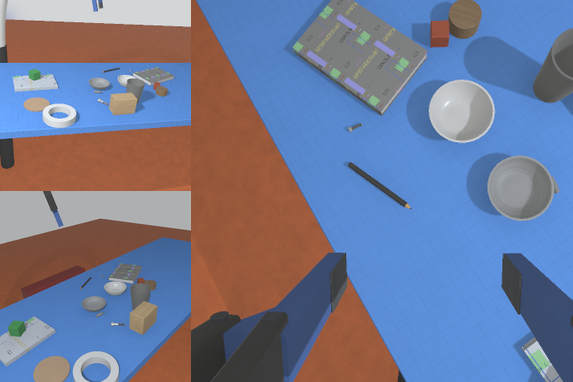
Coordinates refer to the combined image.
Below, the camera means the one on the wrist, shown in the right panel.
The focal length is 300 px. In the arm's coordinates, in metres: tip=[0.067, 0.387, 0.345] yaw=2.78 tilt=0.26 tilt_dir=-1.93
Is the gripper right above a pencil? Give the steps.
Pencil: at (378, 185)
Where the gripper would land: (420, 241)
Offset right in the image: about -0.062 m
Offset up in the image: about 0.082 m
Image right, in the arm's axes = (cos(yaw), sin(yaw)) = (cos(2.78), sin(2.78)) = (-0.935, 0.354)
Image up, in the arm's axes = (-sin(yaw), cos(yaw)) = (-0.354, -0.935)
Move = offset right * image right + offset up * image up = -0.062 * (-0.935, 0.354) + 0.082 * (-0.354, -0.935) = (0.029, -0.099) m
New position = tip + move = (0.067, 0.387) + (0.029, -0.099) = (0.096, 0.288) m
Distance to move = sqrt(0.029^2 + (-0.099)^2) = 0.103 m
Lined up (within 0.02 m)? 0.103 >= 0.02, so no
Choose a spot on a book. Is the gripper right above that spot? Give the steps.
Book: at (360, 53)
Where the gripper would land: (420, 241)
Offset right in the image: about -0.092 m
Offset up in the image: about 0.287 m
Image right, in the arm's axes = (cos(yaw), sin(yaw)) = (cos(2.78), sin(2.78)) = (-0.935, 0.354)
Image up, in the arm's axes = (-sin(yaw), cos(yaw)) = (-0.354, -0.935)
Move = offset right * image right + offset up * image up = -0.092 * (-0.935, 0.354) + 0.287 * (-0.354, -0.935) = (-0.016, -0.301) m
New position = tip + move = (0.067, 0.387) + (-0.016, -0.301) = (0.051, 0.086) m
Distance to move = sqrt((-0.016)^2 + (-0.301)^2) = 0.301 m
Lined up (within 0.02 m)? 0.301 >= 0.02, so no
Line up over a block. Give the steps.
Block: at (440, 34)
Where the gripper would land: (420, 241)
Offset right in the image: about 0.029 m
Offset up in the image: about 0.309 m
Image right, in the arm's axes = (cos(yaw), sin(yaw)) = (cos(2.78), sin(2.78)) = (-0.935, 0.354)
Image up, in the arm's axes = (-sin(yaw), cos(yaw)) = (-0.354, -0.935)
Move = offset right * image right + offset up * image up = 0.029 * (-0.935, 0.354) + 0.309 * (-0.354, -0.935) = (-0.137, -0.279) m
New position = tip + move = (0.067, 0.387) + (-0.137, -0.279) = (-0.070, 0.108) m
Distance to move = sqrt((-0.137)^2 + (-0.279)^2) = 0.311 m
Already lined up (within 0.02 m)? 0.311 >= 0.02, so no
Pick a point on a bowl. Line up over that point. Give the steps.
Bowl: at (520, 188)
Where the gripper would land: (420, 241)
Offset right in the image: about 0.148 m
Offset up in the image: about 0.077 m
Image right, in the arm's axes = (cos(yaw), sin(yaw)) = (cos(2.78), sin(2.78)) = (-0.935, 0.354)
Image up, in the arm's axes = (-sin(yaw), cos(yaw)) = (-0.354, -0.935)
Move = offset right * image right + offset up * image up = 0.148 * (-0.935, 0.354) + 0.077 * (-0.354, -0.935) = (-0.166, -0.020) m
New position = tip + move = (0.067, 0.387) + (-0.166, -0.020) = (-0.099, 0.367) m
Distance to move = sqrt((-0.166)^2 + (-0.020)^2) = 0.167 m
Already lined up (within 0.02 m)? 0.167 >= 0.02, so no
